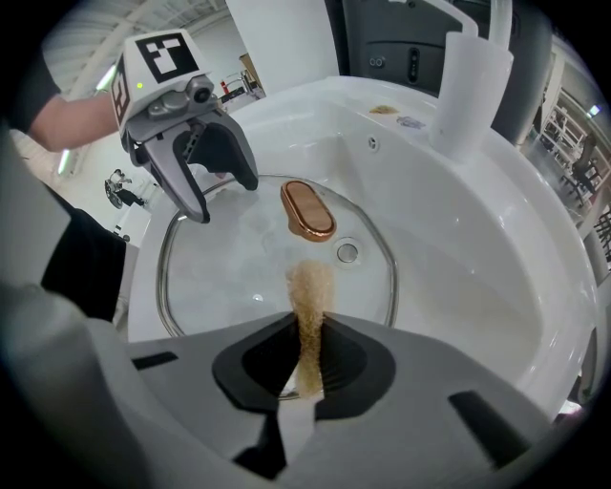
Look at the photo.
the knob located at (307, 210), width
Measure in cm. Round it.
About 4 centimeters
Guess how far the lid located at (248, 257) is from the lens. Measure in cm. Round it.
About 28 centimeters
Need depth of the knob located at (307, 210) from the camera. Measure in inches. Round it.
About 5 inches
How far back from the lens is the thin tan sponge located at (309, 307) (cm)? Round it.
About 9 centimeters
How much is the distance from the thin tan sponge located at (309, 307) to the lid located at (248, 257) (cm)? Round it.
About 23 centimeters
